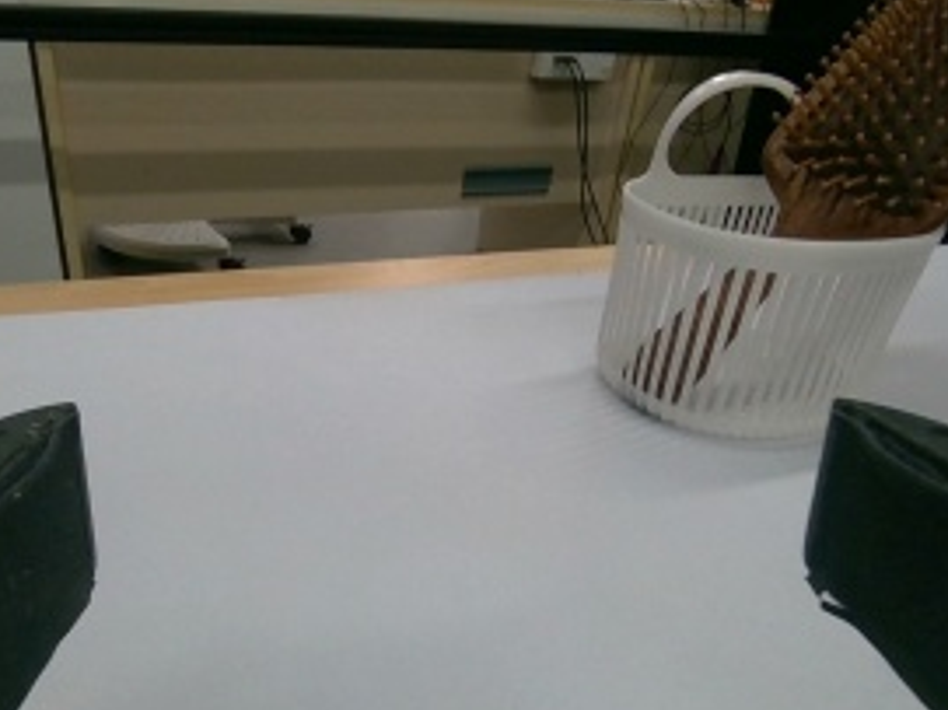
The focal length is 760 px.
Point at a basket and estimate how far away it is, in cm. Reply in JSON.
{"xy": [750, 316], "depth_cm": 30.4}
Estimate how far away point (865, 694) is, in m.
0.219
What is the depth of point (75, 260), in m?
1.380
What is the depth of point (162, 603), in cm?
23.6
